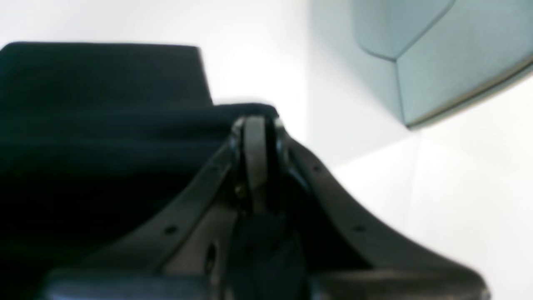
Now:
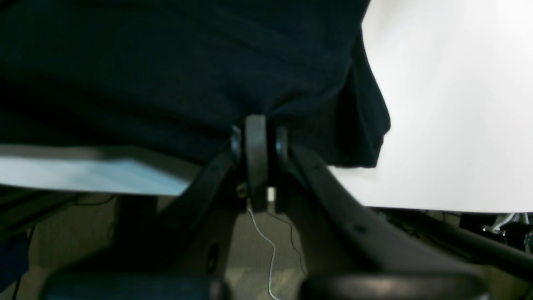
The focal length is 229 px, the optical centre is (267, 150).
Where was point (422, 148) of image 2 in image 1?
out of view
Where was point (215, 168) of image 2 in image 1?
on the gripper
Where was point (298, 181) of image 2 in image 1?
on the gripper
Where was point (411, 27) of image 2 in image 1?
out of view
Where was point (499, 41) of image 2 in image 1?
out of view
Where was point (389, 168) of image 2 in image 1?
out of view
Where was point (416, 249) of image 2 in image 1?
on the gripper
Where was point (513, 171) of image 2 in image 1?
out of view
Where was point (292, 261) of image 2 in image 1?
out of view
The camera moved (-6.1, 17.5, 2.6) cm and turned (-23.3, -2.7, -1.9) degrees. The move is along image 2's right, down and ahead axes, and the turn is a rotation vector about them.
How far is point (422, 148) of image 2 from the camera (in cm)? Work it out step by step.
Same point in image 1: out of view, so can't triangulate
Depth ≈ 20.4 cm
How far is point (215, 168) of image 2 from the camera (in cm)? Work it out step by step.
Same point in image 1: it moves with the camera, so can't triangulate
Depth ≈ 8.6 cm
